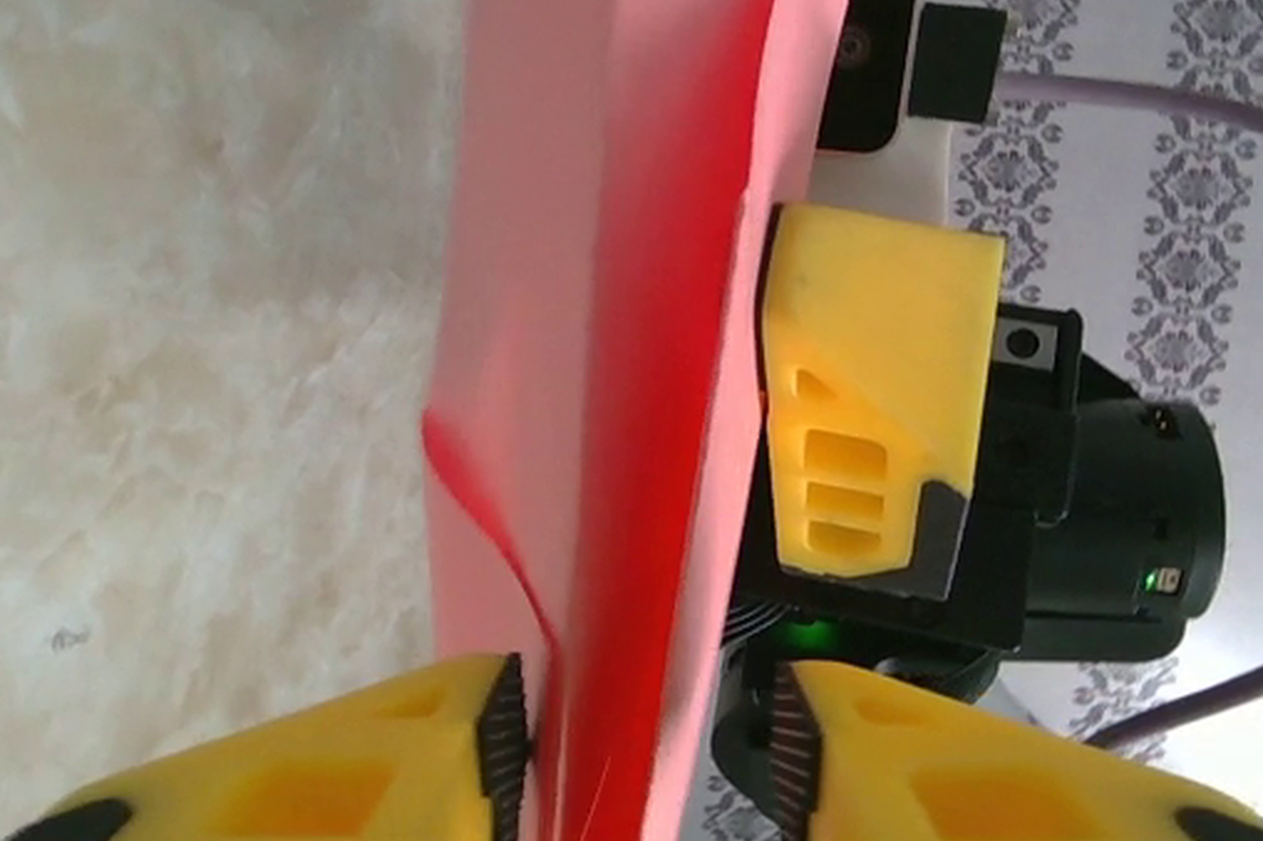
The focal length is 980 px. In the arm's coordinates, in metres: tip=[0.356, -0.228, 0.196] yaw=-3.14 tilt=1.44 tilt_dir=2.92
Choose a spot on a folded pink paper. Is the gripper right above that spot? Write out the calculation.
Folded pink paper: at (611, 241)
Spot straight below the gripper: (632, 701)
Gap right in the image ~ 0.026 m, after correcting for the viewing angle (in raw pixels, the point is left of the landing spot)
Gap up in the image ~ 0.035 m
Image right, in the arm's axes = (cos(yaw), sin(yaw)) = (cos(-3.14), sin(-3.14)) = (-1.000, -0.002)
Image up, in the arm's axes = (-sin(yaw), cos(yaw)) = (0.002, -1.000)
Move = gap right * image right + gap up * image up = 0.026 * (-1.000, -0.002) + 0.035 * (0.002, -1.000) = (-0.026, -0.035) m
Target = tip + move = (0.356, -0.228) + (-0.026, -0.035) = (0.330, -0.263) m
Length of the move = sqrt((-0.026)**2 + (-0.035)**2) = 0.044 m
Lined up (within 0.02 m)? 0.044 >= 0.02, so no
